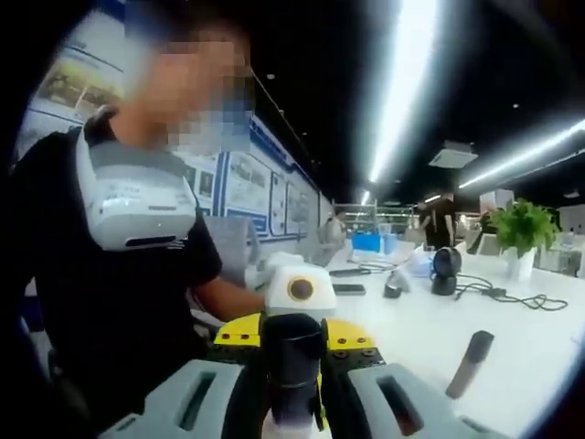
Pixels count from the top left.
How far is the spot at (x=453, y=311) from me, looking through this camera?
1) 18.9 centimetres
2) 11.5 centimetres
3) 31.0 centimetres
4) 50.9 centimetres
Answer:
3
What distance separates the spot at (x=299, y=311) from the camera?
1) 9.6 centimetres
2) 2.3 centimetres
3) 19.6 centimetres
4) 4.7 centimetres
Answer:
3
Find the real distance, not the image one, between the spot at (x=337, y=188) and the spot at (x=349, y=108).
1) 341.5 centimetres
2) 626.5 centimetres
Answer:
1
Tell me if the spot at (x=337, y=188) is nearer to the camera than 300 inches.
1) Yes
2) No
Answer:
1
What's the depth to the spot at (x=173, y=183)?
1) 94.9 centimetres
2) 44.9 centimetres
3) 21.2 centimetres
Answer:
3
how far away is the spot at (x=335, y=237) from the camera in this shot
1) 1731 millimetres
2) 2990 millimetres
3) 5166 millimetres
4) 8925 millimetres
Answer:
2
